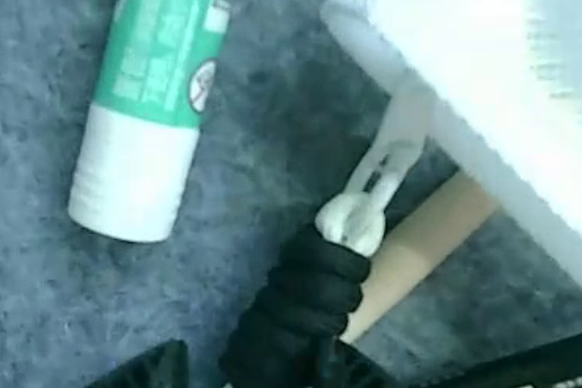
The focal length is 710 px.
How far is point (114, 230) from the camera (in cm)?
12.5
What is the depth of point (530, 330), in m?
0.148
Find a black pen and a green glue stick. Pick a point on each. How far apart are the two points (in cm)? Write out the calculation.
Black pen: at (535, 369), depth ≈ 13.7 cm
Green glue stick: at (170, 43), depth ≈ 11.7 cm
Gap in the image plane ≈ 9.0 cm
Depth gap = 13.7 − 11.7 = 2.0 cm
Total distance = √(gap in the image plane² + depth gap²) = √(9.0² + 2.0²) = 9.2 cm
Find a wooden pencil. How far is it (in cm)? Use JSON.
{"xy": [425, 244], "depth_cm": 13.5}
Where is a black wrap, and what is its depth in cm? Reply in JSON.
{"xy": [290, 310], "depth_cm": 12.4}
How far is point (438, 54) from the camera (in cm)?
9.6
